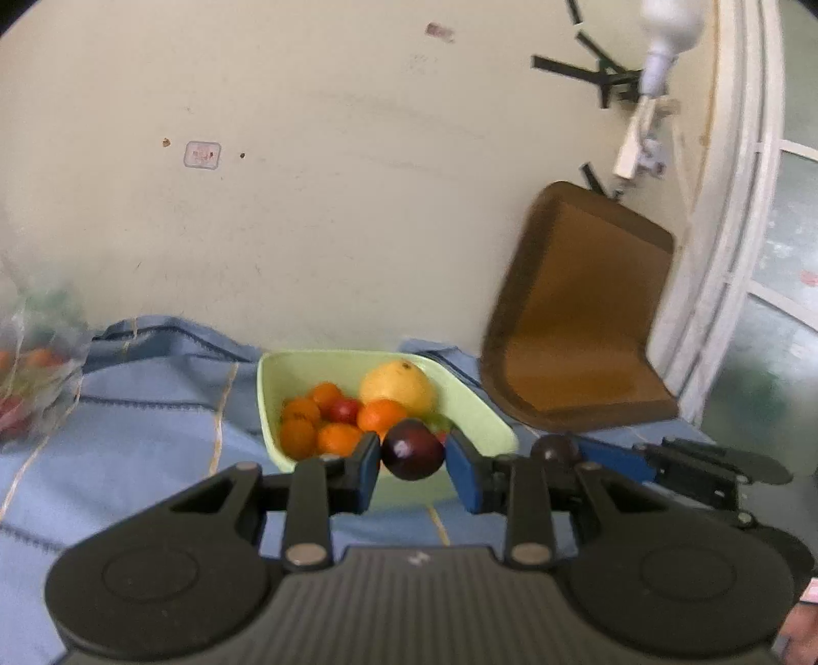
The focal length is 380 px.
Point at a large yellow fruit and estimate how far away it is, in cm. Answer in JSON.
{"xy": [399, 379], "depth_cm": 31.0}
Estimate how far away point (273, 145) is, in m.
0.289
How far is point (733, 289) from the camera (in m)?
0.477
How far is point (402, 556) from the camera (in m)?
0.060
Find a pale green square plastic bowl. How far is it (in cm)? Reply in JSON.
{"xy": [285, 375], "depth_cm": 31.6}
